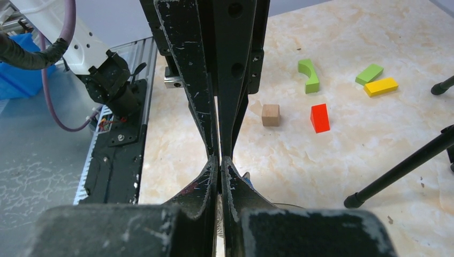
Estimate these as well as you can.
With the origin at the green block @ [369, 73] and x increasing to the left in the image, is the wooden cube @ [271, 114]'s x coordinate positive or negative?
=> positive
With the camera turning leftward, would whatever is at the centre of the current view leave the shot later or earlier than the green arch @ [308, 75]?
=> later
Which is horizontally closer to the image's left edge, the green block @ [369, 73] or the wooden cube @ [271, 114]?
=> the wooden cube
